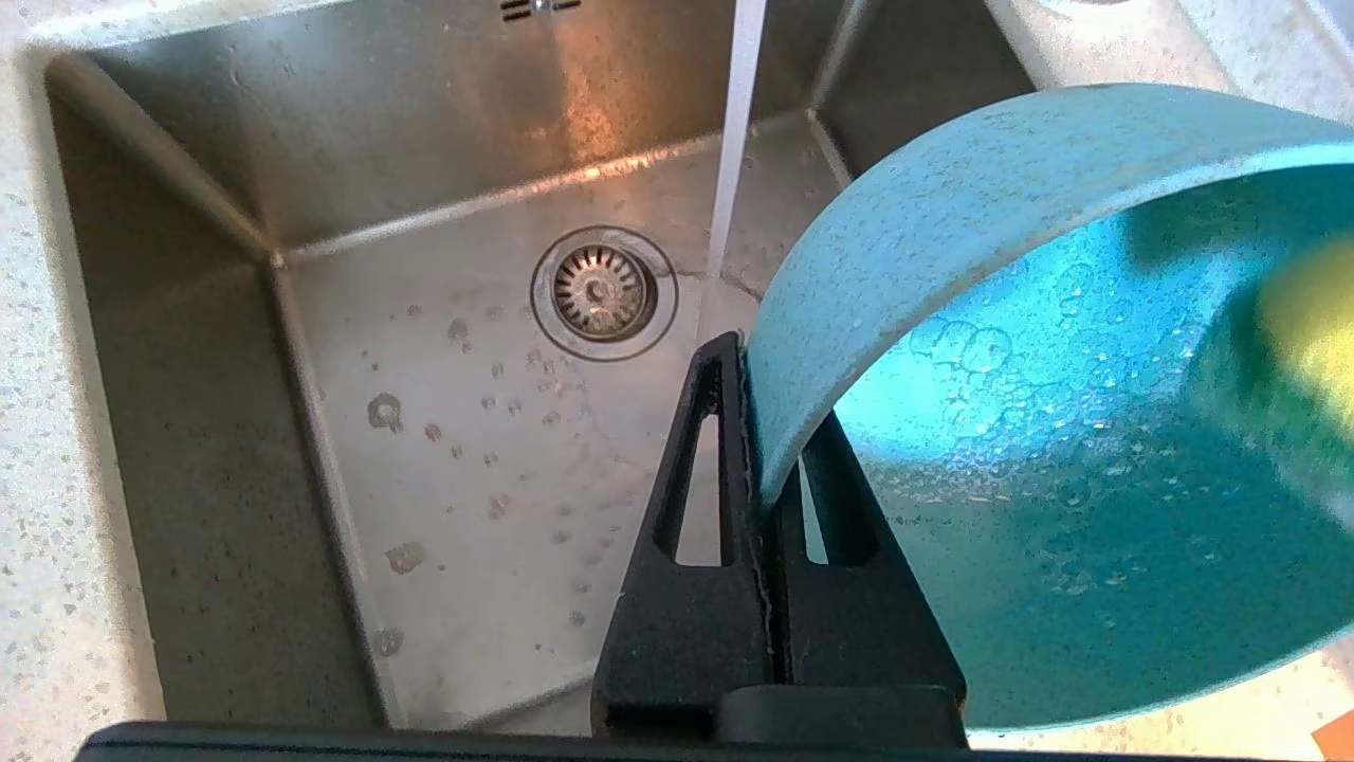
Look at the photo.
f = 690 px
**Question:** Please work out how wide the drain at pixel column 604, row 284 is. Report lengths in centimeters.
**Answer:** about 11.4cm

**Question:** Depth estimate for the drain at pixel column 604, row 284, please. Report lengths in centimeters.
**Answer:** about 55.1cm

